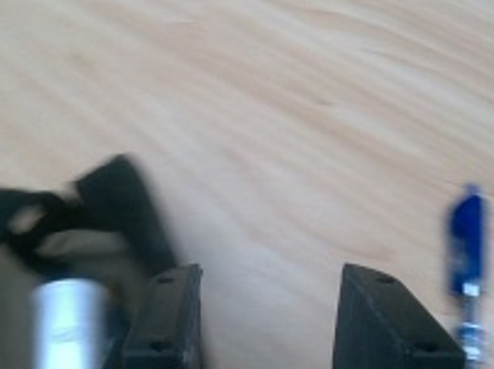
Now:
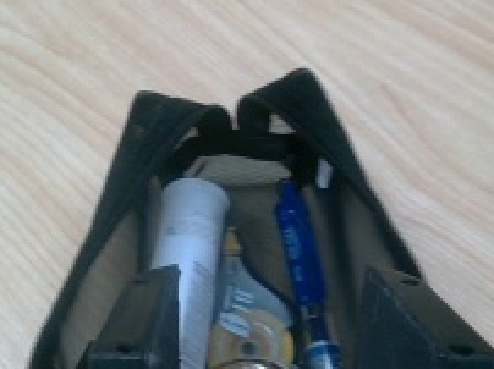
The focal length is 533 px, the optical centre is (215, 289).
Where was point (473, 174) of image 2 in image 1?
[305, 223]
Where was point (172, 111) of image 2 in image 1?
[7, 201]
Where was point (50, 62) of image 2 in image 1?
out of view
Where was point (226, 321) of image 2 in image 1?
out of view
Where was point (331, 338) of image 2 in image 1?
out of view
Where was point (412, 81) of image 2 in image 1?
[251, 143]
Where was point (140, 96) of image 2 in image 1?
out of view
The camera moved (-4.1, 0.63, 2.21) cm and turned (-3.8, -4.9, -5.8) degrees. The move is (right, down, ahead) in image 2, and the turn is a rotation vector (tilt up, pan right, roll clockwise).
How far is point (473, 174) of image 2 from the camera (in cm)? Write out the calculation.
In image 1: (305, 223)
Lens distortion: small
Corrected for the turn = (305, 223) rotated by (3.8, 4.9, 5.8) degrees = (362, 197)
Shift in x = 362 - 473 = -111 px
Pixels from centre = 362 - 215 = 147 px
Depth = (focal length × move right - pixels from centre × move ahead) / shift = (533 × (-4.1) - 147 × 2.21) / (-111) = (-2185.3 - 324.87) / (-111) = -2510.17 / (-111) = 22.6 cm
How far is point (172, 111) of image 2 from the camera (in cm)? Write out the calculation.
In image 1: (7, 201)
Lens distortion: small
Corrected for the turn = (7, 201) rotated by (3.8, 4.9, 5.8) degrees = (67, 149)
Shift in x = 67 - 172 = -105 px
Pixels from centre = 67 - 215 = -148 px
Depth = (focal length × move right - pixels from centre × move ahead) / shift = (533 × (-4.1) - (-148) × 2.21) / (-105) = (-2185.3 - (-327.08)) / (-105) = -1858.22 / (-105) = 17.7 cm
